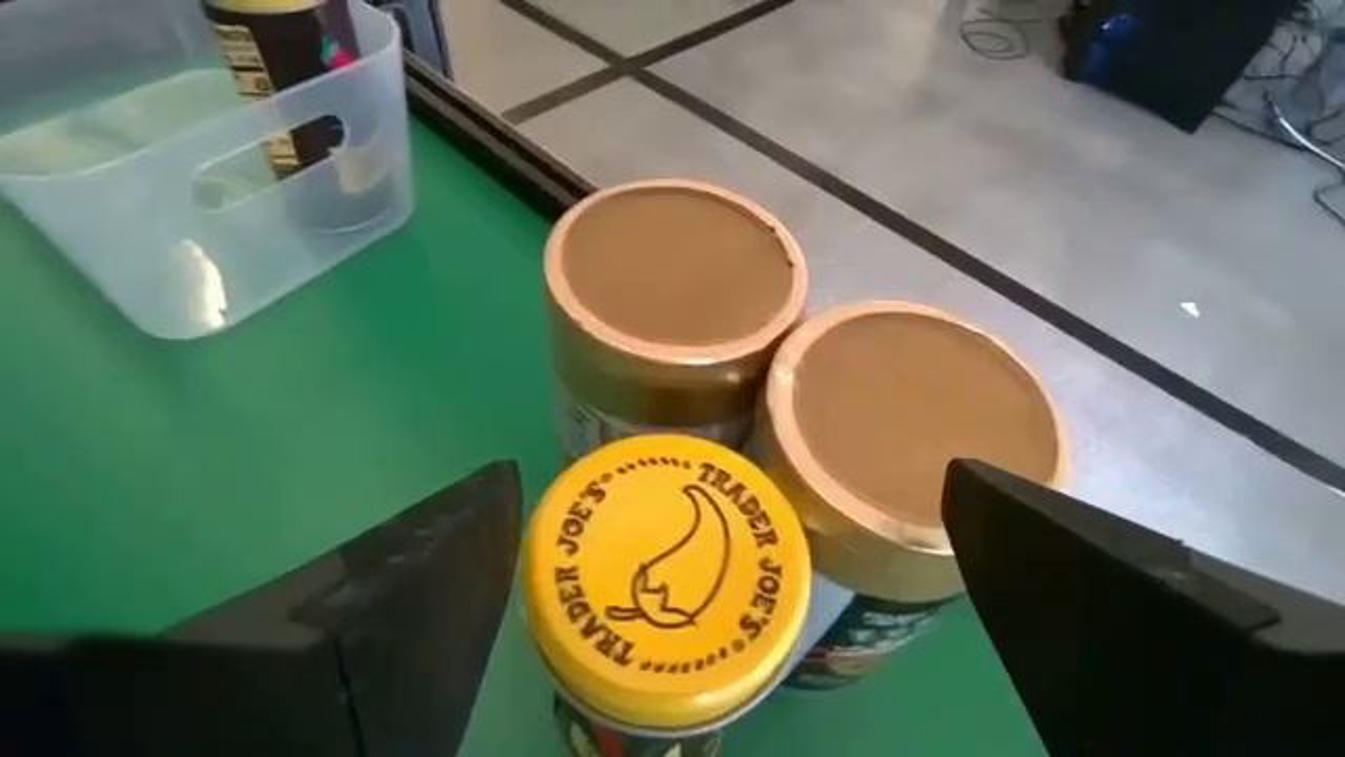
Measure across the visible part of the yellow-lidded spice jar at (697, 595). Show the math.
Real size ≈ 4.6 cm
Edges: (526, 595), (810, 595)
Apparent size = 810 - 526 = 284 px
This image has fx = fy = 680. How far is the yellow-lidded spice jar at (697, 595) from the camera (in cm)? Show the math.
Depth = focal length × real size / apparent size = 680 × 4.6 / 284 = 11.0 cm
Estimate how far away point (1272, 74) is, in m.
2.194
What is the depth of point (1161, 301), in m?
1.593
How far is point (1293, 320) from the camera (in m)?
1.598
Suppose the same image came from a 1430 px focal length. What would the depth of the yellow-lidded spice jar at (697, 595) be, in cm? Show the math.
Depth = focal length × real size / apparent size = 1430 × 4.6 / 284 = 23.2 cm
